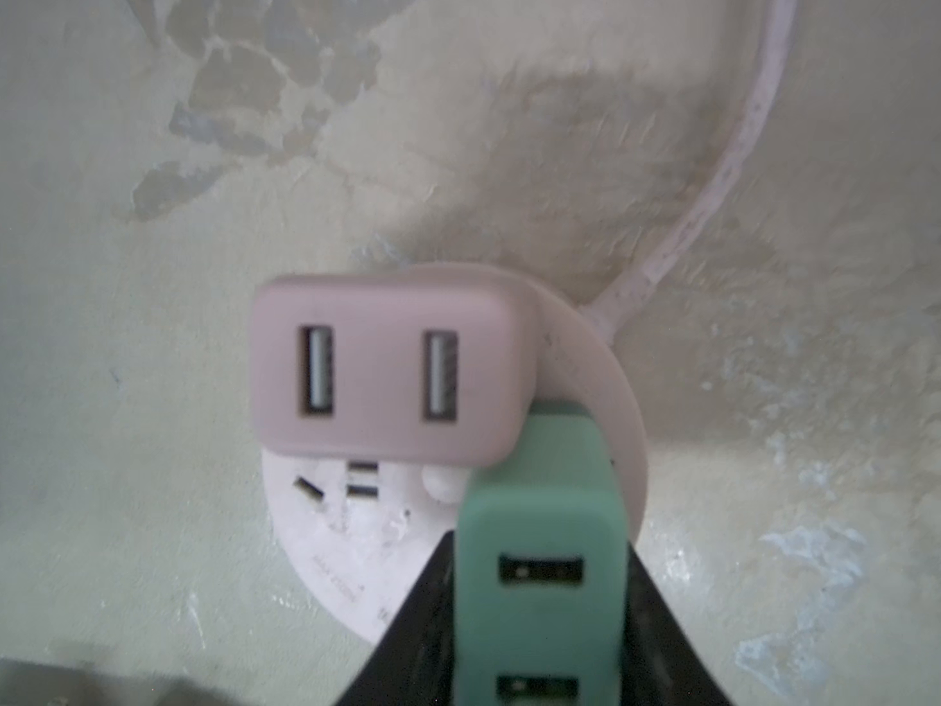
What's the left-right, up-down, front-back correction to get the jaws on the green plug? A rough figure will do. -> Right 0 centimetres; up 3 centimetres; back 2 centimetres.
